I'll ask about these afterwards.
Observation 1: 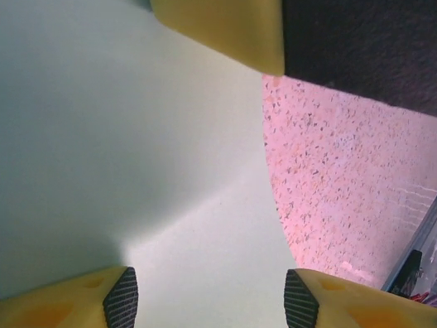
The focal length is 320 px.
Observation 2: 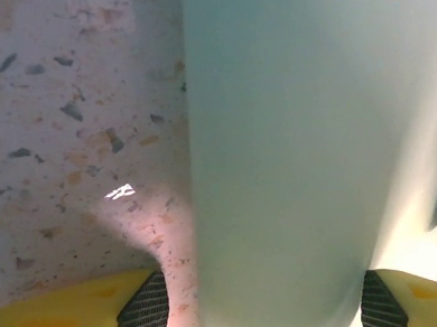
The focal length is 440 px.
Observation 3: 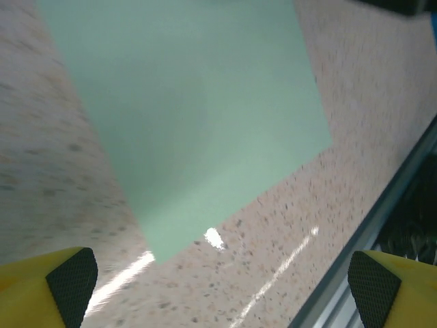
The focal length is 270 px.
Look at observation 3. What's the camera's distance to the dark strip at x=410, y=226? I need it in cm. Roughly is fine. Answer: Depth: 31 cm.
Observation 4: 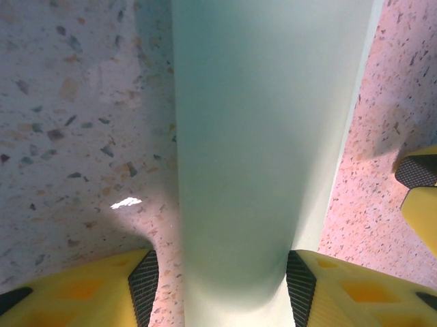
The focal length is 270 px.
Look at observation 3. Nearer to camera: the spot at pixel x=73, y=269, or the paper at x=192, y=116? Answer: The spot at pixel x=73, y=269 is the nearer one.
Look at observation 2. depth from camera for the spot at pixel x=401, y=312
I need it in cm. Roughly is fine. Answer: Looks like 7 cm.
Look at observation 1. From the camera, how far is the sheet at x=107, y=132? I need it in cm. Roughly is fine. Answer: I'd say 8 cm.
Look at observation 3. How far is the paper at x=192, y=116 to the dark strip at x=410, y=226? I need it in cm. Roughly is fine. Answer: Best guess: 30 cm.
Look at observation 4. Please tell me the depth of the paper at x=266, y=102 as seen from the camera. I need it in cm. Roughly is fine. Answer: Its depth is about 8 cm.
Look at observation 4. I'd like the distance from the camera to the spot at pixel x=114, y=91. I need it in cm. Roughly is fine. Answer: The spot at pixel x=114, y=91 sits about 7 cm away.
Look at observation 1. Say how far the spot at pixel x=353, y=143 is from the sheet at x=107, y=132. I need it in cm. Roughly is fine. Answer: 16 cm or so.
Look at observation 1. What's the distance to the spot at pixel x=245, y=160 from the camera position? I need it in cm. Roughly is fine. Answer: It's 12 cm away.
